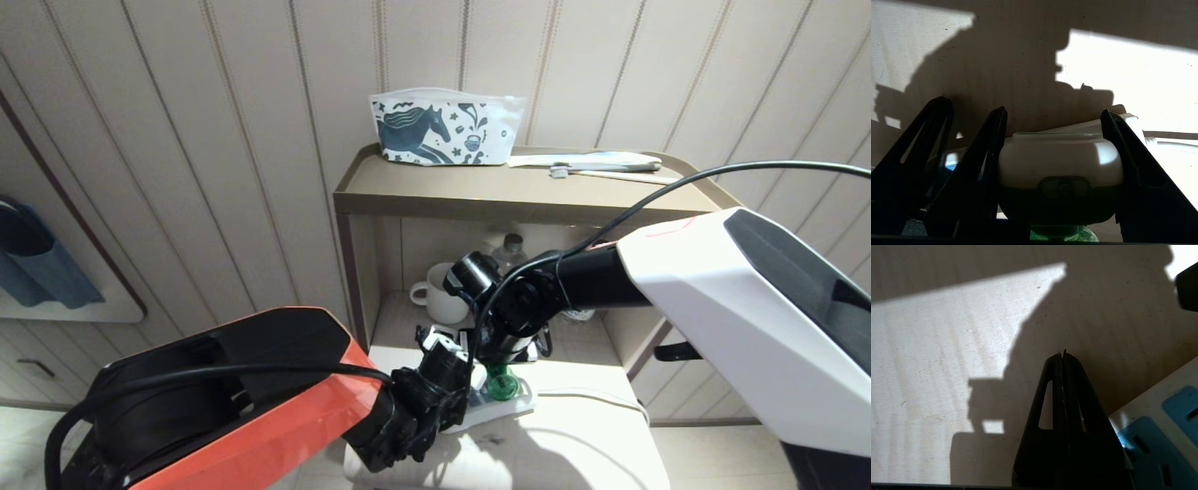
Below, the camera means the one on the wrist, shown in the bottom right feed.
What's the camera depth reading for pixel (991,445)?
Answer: 133 millimeters
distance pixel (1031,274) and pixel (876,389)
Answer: 122 millimeters
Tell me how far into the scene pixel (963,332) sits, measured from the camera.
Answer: 142 millimeters
